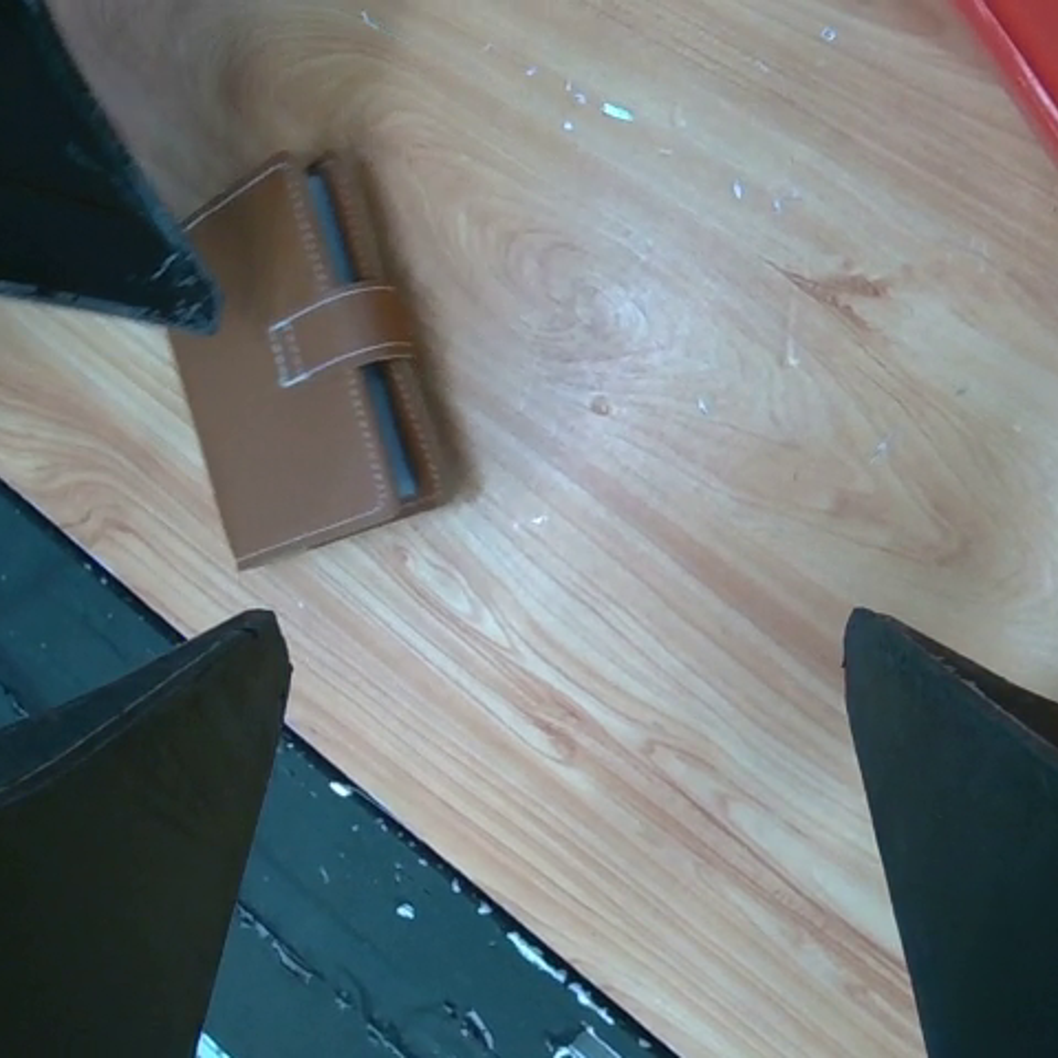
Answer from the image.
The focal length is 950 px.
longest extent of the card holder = 10.3 cm
